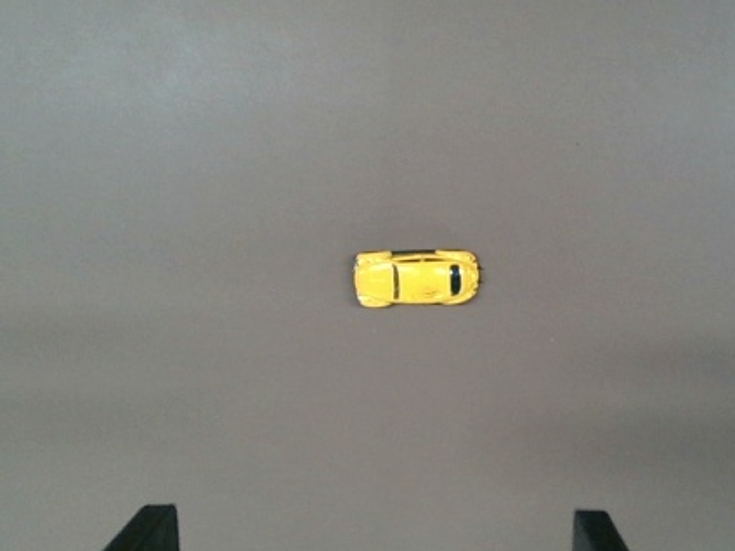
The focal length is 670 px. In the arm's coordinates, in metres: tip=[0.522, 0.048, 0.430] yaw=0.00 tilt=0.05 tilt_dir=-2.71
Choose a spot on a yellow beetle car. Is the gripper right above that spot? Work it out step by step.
Yellow beetle car: at (430, 276)
Going straight down, the gripper lands at: (430, 285)
Offset right in the image ≈ 0.000 m
Offset up in the image ≈ 0.007 m
Image right, in the arm's axes = (cos(yaw), sin(yaw)) = (cos(0.00), sin(0.00)) = (1.000, 0.000)
Image up, in the arm's axes = (-sin(yaw), cos(yaw)) = (0.000, 1.000)
Move = offset right × image right + offset up × image up = 0.000 × (1.000, 0.000) + 0.007 × (0.000, 1.000) = (0.000, 0.007) m
Target = tip + move = (0.522, 0.048) + (0.000, 0.007) = (0.522, 0.055) m
Distance to move = √(0.000² + 0.007²) = 0.007 m
Lined up (within 0.02 m)? 0.007 < 0.02, so yes
